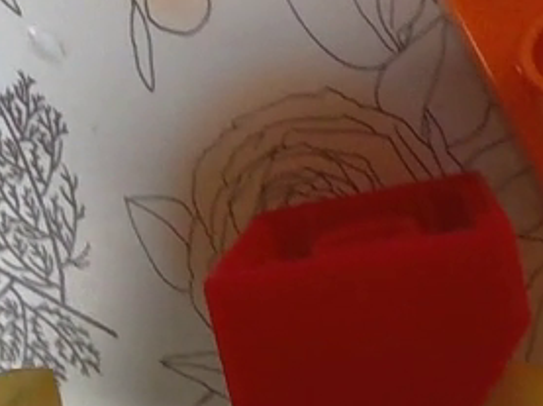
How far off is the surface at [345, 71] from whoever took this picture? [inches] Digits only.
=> 4.1
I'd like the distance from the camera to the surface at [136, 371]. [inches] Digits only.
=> 4.7
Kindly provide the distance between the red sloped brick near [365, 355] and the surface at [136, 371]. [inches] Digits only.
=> 2.0
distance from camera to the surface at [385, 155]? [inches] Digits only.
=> 4.2
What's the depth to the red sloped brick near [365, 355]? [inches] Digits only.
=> 3.1
